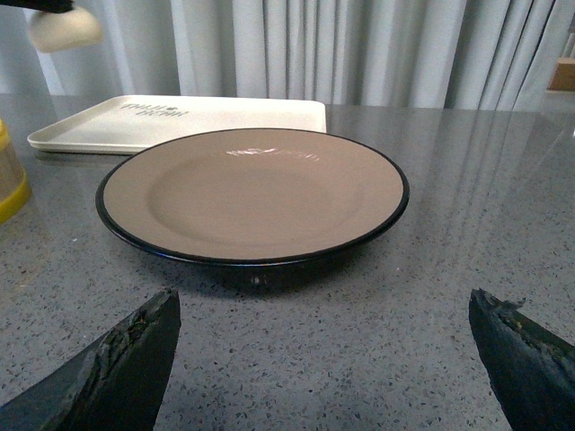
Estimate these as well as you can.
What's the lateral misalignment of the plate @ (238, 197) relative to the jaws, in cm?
left by 5.1
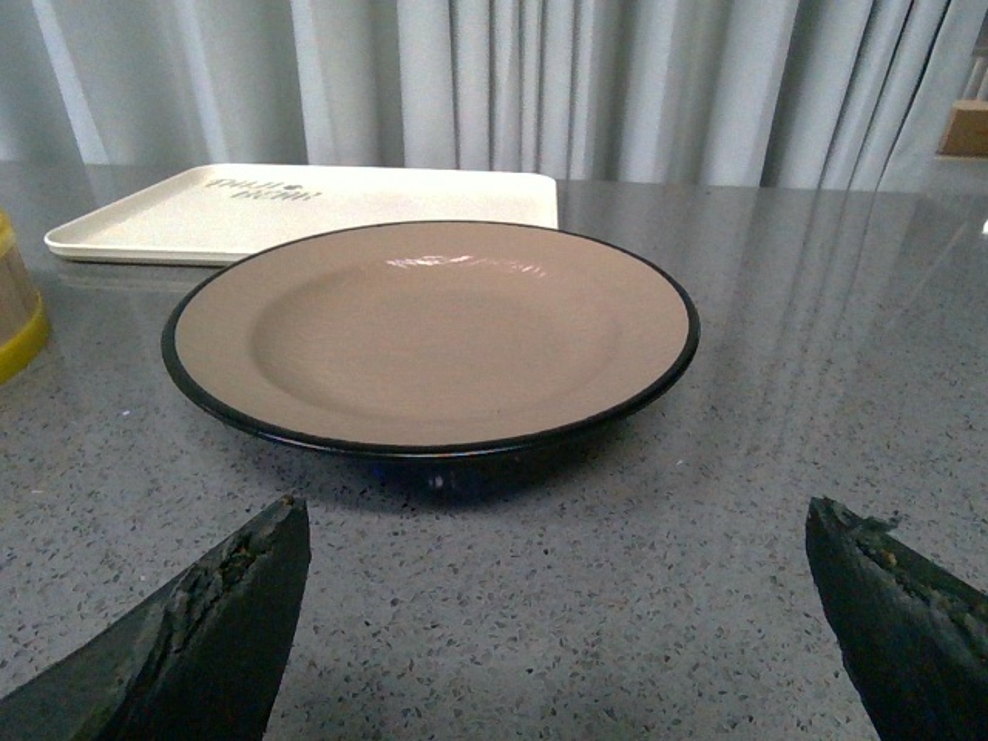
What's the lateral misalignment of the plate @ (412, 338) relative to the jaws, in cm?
left by 4.9
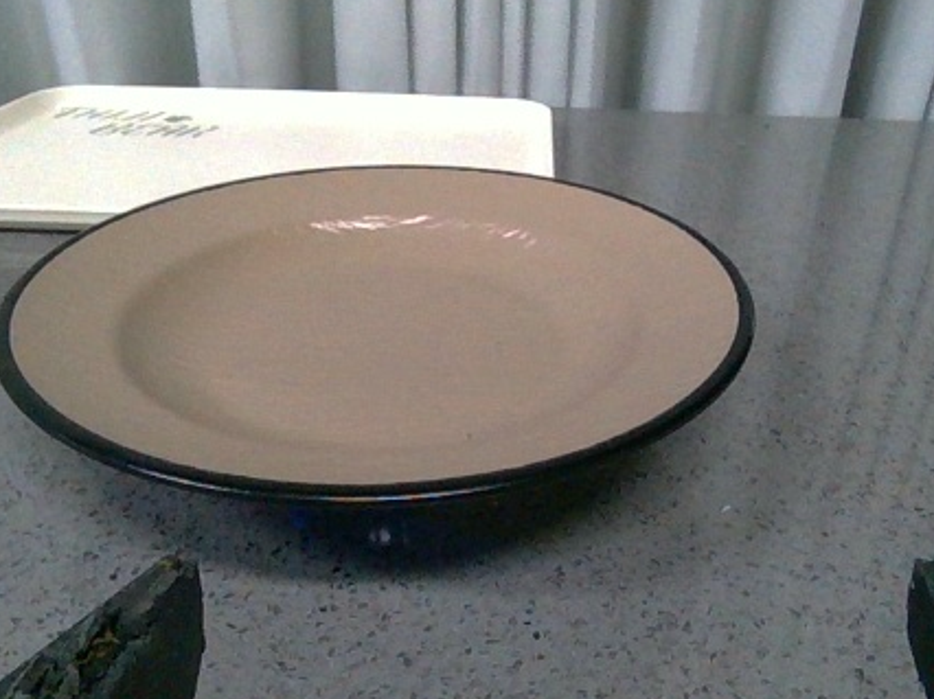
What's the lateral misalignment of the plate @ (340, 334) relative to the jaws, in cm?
left by 5.2
